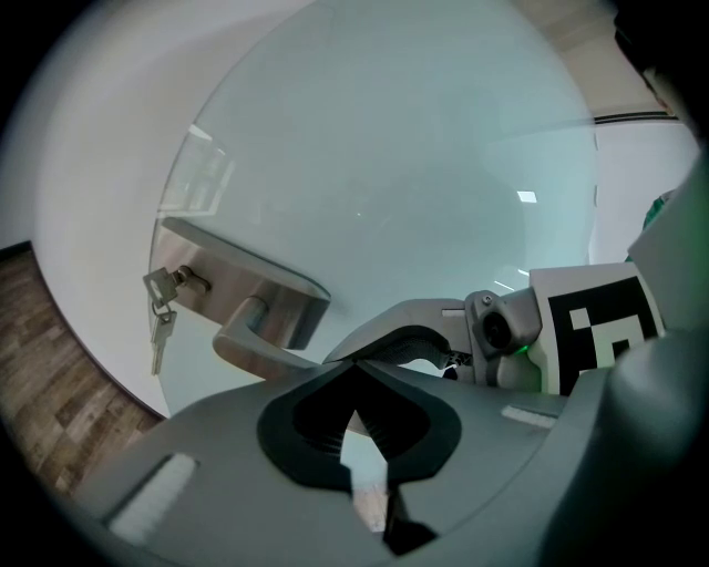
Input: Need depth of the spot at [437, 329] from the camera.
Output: 95 millimetres
